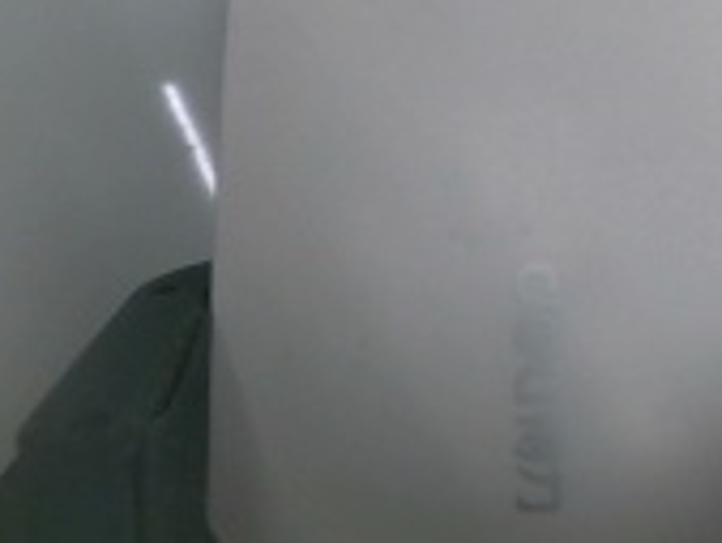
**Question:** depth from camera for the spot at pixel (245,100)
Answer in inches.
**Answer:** about 3.6 inches

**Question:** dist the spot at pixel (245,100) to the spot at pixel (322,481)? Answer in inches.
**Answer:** about 1.4 inches

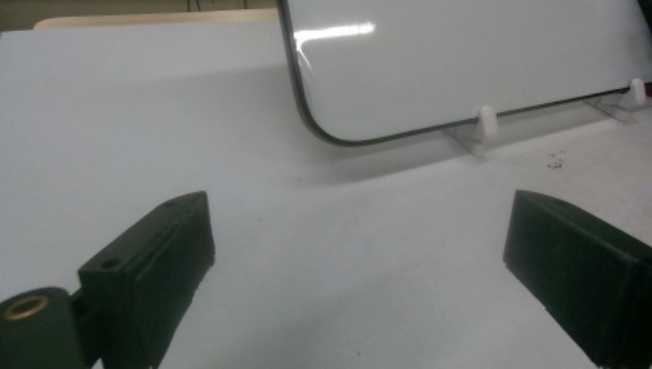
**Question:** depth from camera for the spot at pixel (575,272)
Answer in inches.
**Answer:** about 2.9 inches

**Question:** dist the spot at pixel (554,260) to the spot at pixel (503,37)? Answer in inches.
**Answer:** about 8.0 inches

